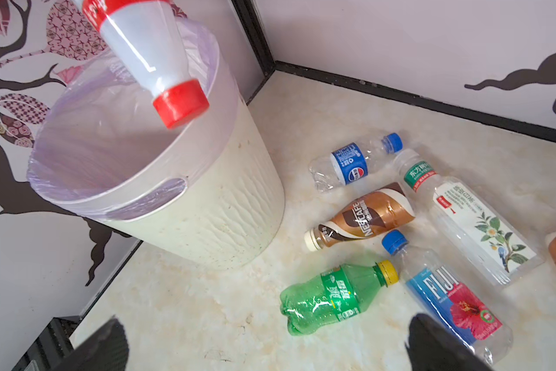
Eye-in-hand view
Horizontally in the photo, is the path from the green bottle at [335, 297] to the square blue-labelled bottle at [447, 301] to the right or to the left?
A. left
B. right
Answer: B
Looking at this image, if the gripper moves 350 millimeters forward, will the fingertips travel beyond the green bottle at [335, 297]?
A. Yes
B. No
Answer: A
